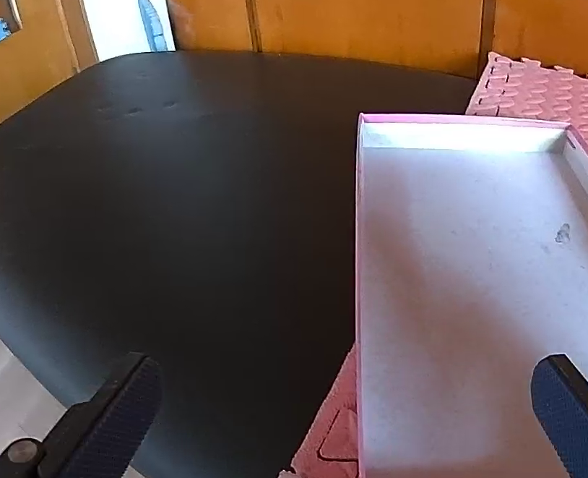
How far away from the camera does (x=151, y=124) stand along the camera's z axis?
1.799 feet

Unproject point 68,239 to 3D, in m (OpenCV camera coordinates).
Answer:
(-0.220, 0.002, 0.393)

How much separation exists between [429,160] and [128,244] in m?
0.263

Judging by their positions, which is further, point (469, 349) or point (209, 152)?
point (209, 152)

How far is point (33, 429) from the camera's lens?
842 millimetres

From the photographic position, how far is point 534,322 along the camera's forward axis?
220 millimetres

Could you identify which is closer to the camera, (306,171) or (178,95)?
(306,171)

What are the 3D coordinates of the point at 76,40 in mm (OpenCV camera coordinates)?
(-958, -832, 1613)

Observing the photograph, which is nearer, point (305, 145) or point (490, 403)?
point (490, 403)

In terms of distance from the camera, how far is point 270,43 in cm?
70.2

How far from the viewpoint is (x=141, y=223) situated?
0.389 metres

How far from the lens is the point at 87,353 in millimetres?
291

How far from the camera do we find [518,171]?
0.318 metres

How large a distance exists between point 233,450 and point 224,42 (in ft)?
2.341

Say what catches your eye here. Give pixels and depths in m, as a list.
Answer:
- black table (147, 183): 0.439 m

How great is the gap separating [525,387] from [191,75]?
64.0 cm

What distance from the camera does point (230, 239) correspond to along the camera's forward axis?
35.4 cm

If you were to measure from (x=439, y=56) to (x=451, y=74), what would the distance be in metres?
0.032
